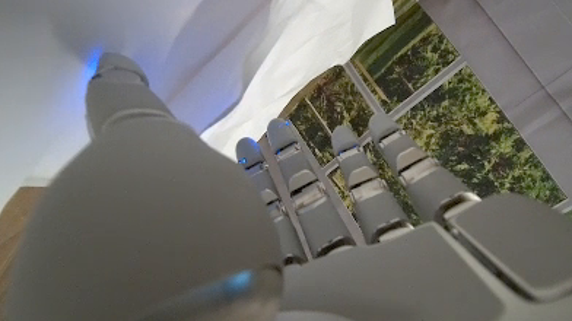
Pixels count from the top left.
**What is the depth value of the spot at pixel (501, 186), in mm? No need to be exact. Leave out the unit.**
398

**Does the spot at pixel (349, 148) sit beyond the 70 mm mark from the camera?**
yes

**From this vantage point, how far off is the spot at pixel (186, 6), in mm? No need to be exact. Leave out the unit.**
151

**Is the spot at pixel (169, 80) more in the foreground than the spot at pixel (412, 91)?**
yes

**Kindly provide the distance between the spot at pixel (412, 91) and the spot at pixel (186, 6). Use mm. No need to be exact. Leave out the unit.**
352

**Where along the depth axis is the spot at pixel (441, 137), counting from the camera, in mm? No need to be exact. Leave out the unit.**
419

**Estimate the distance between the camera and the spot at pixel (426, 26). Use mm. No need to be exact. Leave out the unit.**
417

